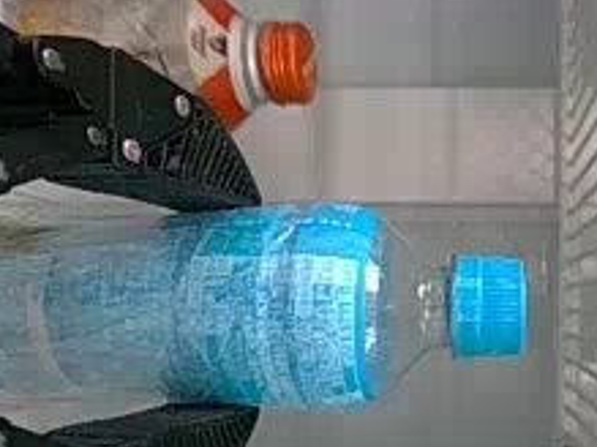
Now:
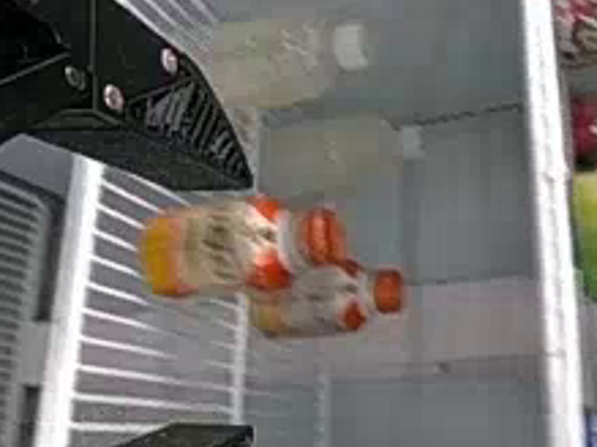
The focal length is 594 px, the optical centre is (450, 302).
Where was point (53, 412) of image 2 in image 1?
out of view
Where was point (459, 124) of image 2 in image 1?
out of view
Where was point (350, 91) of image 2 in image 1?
out of view
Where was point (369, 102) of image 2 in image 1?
out of view
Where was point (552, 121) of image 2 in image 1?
out of view
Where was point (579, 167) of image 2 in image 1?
out of view
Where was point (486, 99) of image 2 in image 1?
out of view
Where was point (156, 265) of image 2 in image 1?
out of view
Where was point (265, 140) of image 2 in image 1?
out of view
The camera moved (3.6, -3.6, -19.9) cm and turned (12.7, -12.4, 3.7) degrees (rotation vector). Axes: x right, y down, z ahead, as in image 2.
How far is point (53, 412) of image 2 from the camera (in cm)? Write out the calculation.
In image 1: out of view, so can't triangulate
Depth ≈ 32.9 cm
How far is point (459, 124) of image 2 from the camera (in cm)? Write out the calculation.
In image 1: out of view, so can't triangulate
Depth ≈ 68.2 cm
